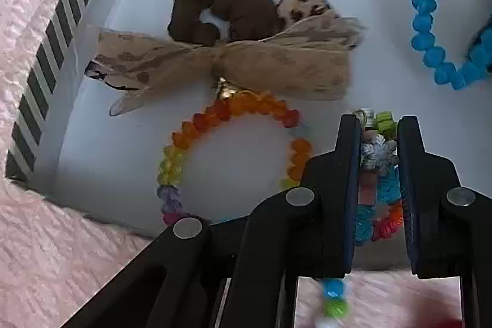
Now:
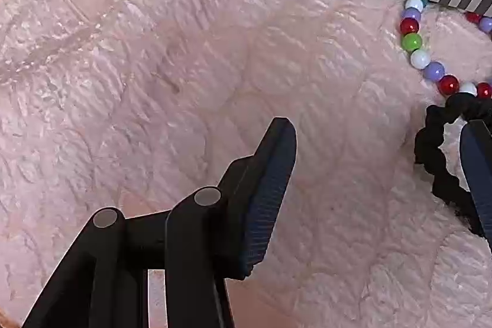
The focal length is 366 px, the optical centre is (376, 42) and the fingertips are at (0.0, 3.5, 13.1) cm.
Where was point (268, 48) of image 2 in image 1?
[72, 304]
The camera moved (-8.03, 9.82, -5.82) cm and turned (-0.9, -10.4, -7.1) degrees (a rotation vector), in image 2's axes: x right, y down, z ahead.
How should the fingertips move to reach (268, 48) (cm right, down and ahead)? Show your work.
Same point in image 1: (72, 304)
Lens distortion: too large to triangulate
Depth by eye: about 17.1 cm
Right of the camera: about -5.2 cm
Down from the camera: about 0.3 cm
Offset = (right, down, depth) - fingertips = (-5.2, 0.3, 17.1) - (0.0, 3.5, 13.1) = (-5.2, -3.2, 4.0) cm
Between the fingers? no
